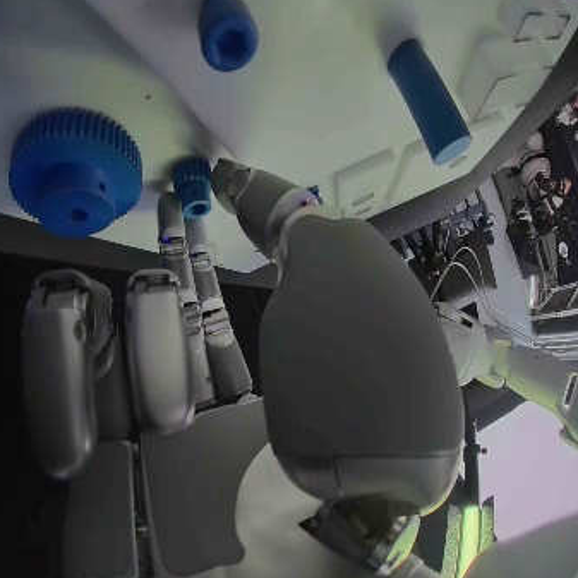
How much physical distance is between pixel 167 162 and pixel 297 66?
0.073m

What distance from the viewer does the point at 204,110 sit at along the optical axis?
2.85 inches

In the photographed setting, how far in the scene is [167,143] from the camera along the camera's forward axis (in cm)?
8.8

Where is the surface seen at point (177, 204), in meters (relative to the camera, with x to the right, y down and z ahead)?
(-0.059, -0.036, 0.111)

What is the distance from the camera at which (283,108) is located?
90 millimetres

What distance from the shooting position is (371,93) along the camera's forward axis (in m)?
0.092

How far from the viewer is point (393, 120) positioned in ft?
0.424

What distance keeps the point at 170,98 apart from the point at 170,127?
14mm

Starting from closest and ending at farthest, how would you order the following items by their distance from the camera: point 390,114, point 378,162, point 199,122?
1. point 199,122
2. point 390,114
3. point 378,162

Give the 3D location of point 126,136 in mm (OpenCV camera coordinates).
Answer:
(-65, -49, 70)

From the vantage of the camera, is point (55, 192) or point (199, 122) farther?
point (199, 122)

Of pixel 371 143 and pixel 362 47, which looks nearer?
pixel 362 47

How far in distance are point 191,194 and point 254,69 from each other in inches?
2.41

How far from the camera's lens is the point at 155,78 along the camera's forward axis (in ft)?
0.192

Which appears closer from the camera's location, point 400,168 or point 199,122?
point 199,122

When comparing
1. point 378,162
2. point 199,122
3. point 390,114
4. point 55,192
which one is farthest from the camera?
point 378,162

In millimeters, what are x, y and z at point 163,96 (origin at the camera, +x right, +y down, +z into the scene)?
(-46, -59, 67)

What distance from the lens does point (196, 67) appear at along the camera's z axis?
55 mm

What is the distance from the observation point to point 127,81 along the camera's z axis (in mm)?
54

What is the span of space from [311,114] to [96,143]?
0.093m

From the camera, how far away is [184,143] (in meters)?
0.093

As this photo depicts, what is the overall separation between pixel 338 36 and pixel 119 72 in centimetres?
7.6

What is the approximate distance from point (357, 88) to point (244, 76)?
0.174 feet
